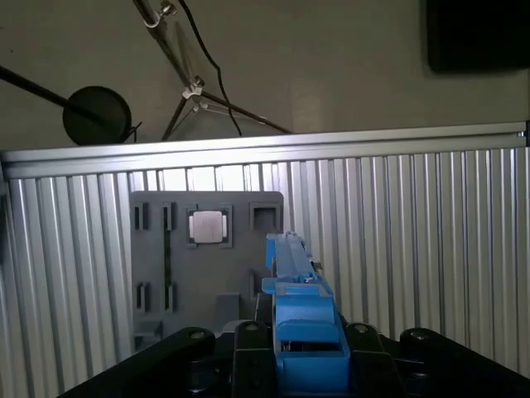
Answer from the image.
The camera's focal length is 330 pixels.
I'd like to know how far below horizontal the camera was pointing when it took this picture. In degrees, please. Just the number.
85

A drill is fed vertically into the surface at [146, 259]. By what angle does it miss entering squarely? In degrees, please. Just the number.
6

